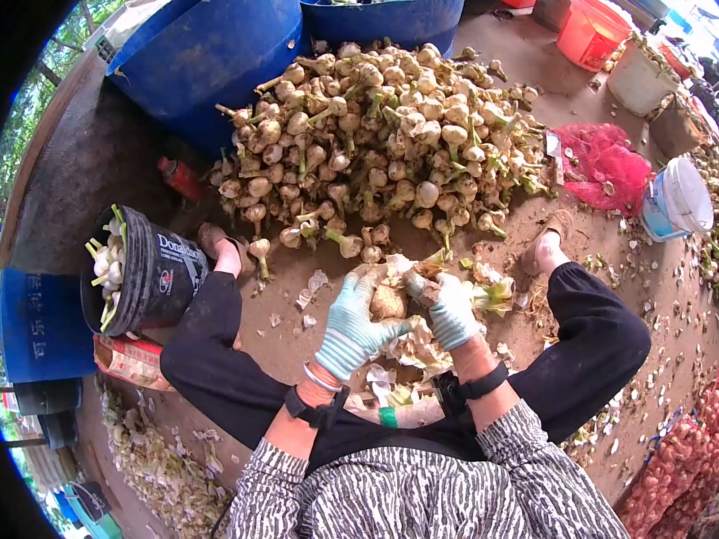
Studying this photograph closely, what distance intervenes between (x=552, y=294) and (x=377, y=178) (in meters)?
0.460

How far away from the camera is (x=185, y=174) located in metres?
0.703

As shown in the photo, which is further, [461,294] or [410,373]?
[410,373]

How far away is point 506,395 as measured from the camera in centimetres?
28.8

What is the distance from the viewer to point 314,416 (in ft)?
0.970

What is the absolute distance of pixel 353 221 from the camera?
707 millimetres

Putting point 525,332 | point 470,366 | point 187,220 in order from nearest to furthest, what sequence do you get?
point 470,366, point 525,332, point 187,220

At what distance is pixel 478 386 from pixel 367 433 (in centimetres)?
19.7

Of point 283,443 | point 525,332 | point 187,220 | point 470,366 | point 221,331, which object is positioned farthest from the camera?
point 187,220

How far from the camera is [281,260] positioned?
0.734 m

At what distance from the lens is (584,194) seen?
1.988 feet

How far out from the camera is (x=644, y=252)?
55.4 cm

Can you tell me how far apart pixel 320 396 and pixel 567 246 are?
0.721m

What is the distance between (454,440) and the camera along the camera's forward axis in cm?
33.4

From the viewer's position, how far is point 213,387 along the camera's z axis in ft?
1.149

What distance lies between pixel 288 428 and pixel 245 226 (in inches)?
24.36

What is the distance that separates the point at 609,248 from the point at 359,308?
81.8 cm

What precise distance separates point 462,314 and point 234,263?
0.559 meters

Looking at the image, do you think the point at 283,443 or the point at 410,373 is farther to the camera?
the point at 410,373

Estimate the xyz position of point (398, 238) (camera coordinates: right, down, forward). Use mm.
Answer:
(101, -80, 709)

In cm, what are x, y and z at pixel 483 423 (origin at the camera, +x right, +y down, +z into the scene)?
(15.7, 20.3, 29.4)

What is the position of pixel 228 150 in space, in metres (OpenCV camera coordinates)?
(-0.396, -0.351, 0.699)

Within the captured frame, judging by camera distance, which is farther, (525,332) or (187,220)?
(187,220)
